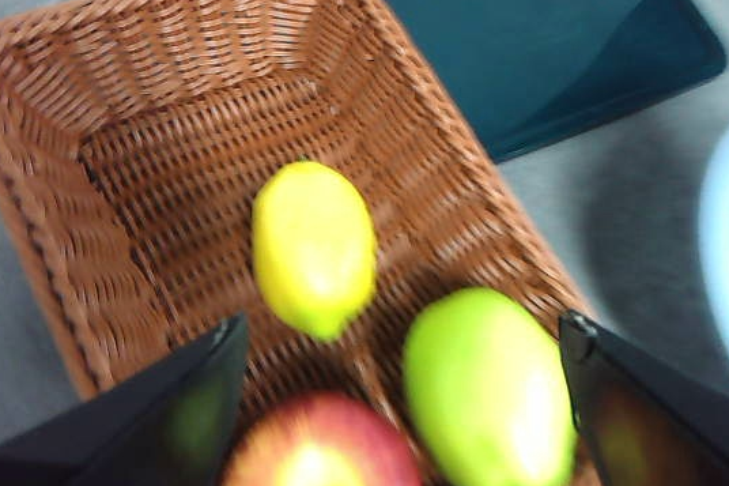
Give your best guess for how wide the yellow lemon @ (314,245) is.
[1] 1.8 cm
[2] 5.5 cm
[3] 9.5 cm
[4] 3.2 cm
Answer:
[2] 5.5 cm
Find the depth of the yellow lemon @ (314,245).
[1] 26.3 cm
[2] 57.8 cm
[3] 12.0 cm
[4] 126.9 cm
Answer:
[1] 26.3 cm
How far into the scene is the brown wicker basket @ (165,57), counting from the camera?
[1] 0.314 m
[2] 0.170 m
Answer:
[1] 0.314 m
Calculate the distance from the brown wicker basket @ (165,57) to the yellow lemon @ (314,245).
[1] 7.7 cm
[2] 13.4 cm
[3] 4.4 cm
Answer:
[2] 13.4 cm
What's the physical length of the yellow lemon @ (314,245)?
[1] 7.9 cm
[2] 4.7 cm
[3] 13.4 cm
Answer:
[1] 7.9 cm
